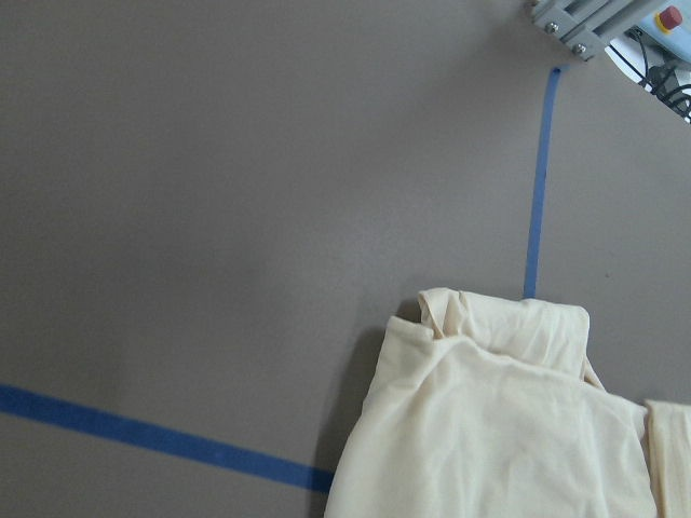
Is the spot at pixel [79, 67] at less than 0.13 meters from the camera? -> no
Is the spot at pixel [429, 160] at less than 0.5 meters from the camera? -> yes
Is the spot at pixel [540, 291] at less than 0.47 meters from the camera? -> yes
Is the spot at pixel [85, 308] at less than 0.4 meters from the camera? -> yes
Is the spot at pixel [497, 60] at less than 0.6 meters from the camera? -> yes
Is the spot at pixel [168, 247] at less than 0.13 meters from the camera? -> no
